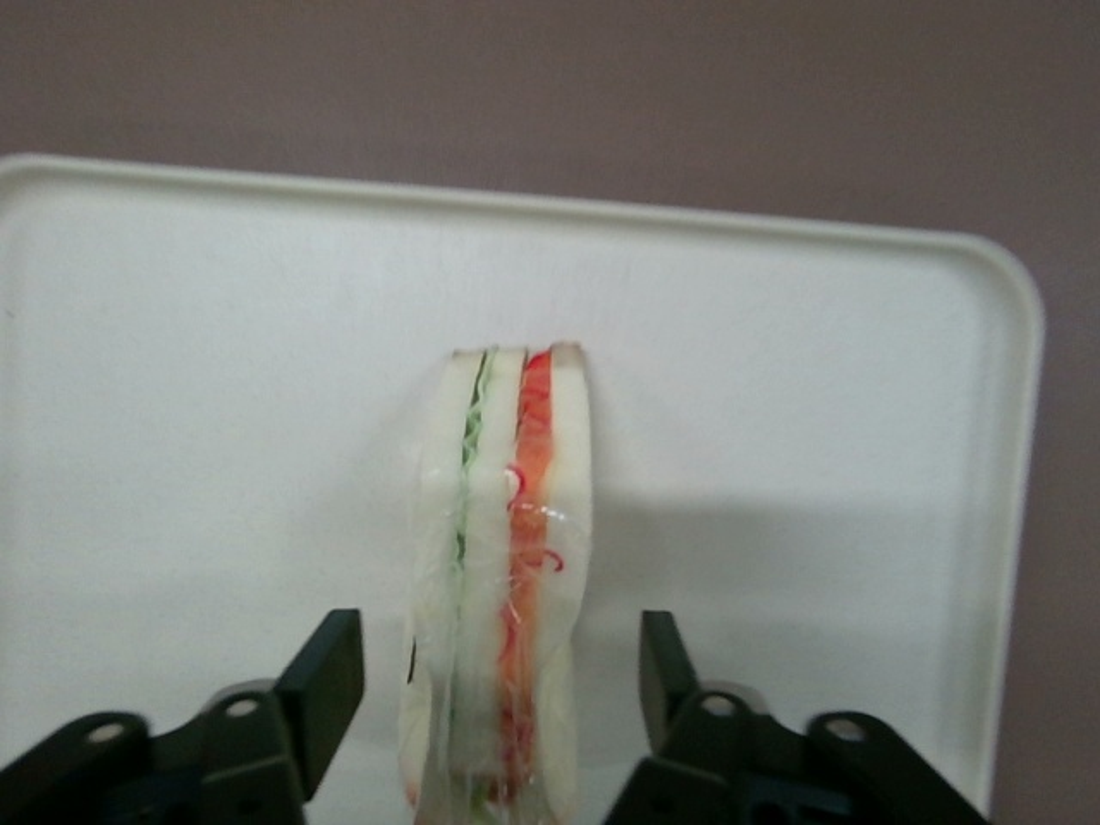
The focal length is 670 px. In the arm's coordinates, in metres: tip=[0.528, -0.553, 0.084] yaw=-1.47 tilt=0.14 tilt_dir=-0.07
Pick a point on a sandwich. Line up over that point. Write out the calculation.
Sandwich: pixel (507, 569)
Going straight down, the gripper lands at: (506, 625)
Error right in the picture: about 0.000 m
Error up in the picture: about 0.014 m
Picture right, in the arm's axes = (cos(yaw), sin(yaw)) = (cos(-1.47), sin(-1.47)) = (0.101, -0.995)
Picture up, in the arm's axes = (-sin(yaw), cos(yaw)) = (0.995, 0.101)
Move = error right * picture right + error up * picture up = 0.000 * (0.101, -0.995) + 0.014 * (0.995, 0.101) = (0.014, 0.001) m
Goal = tip + move = (0.528, -0.553) + (0.014, 0.001) = (0.542, -0.552) m
Length of the move = sqrt(0.014^2 + 0.001^2) = 0.014 m
Lined up already (within 0.02 m)? 0.014 < 0.02, so yes
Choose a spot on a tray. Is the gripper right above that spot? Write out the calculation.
Tray: pixel (208, 344)
Going straight down, the gripper lands at: (506, 625)
Error right in the picture: about -0.106 m
Error up in the picture: about 0.078 m
Picture right, in the arm's axes = (cos(yaw), sin(yaw)) = (cos(-1.47), sin(-1.47)) = (0.101, -0.995)
Picture up, in the arm's axes = (-sin(yaw), cos(yaw)) = (0.995, 0.101)
Move = error right * picture right + error up * picture up = -0.106 * (0.101, -0.995) + 0.078 * (0.995, 0.101) = (0.067, 0.113) m
Goal = tip + move = (0.528, -0.553) + (0.067, 0.113) = (0.595, -0.440) m
Length of the move = sqrt(0.067^2 + 0.113^2) = 0.131 m
Lined up (within 0.02 m)? 0.131 >= 0.02, so no
